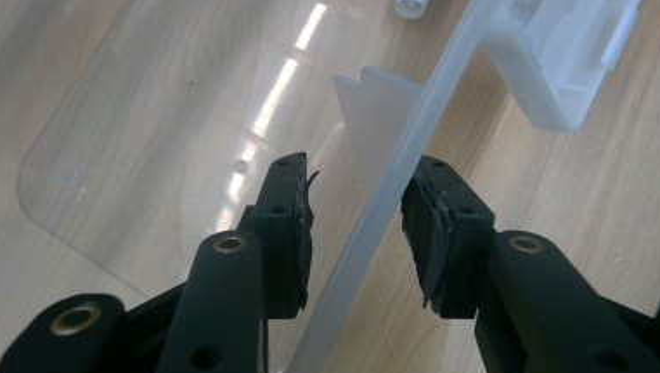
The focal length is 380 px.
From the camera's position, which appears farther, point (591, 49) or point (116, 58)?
point (116, 58)

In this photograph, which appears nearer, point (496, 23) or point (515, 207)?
point (496, 23)

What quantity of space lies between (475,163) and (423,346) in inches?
3.12

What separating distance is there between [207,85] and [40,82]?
9.3cm

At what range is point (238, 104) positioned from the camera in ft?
0.596

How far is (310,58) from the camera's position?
0.182 meters

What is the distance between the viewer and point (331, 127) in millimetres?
174

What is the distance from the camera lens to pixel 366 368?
0.151m

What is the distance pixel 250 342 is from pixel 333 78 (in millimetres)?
146

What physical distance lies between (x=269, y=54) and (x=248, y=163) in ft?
0.182

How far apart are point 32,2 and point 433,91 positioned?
24.0cm

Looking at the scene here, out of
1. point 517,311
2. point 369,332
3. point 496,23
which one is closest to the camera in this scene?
point 517,311

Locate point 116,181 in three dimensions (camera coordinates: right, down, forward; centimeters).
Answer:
(-10.3, -0.3, 18.1)

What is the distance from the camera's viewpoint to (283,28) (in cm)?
18.7

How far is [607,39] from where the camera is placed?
10.8cm

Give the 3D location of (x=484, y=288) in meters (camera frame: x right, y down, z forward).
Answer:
(0.032, 0.021, 0.078)

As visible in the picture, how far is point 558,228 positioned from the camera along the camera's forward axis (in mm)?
154

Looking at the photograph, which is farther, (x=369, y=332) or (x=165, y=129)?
(x=165, y=129)

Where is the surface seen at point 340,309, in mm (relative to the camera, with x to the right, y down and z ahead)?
(2, 29, 87)

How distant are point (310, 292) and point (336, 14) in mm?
132

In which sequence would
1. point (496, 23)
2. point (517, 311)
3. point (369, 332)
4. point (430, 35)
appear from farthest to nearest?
1. point (430, 35)
2. point (369, 332)
3. point (496, 23)
4. point (517, 311)

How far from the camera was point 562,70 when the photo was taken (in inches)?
4.11

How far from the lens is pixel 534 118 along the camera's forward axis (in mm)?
113
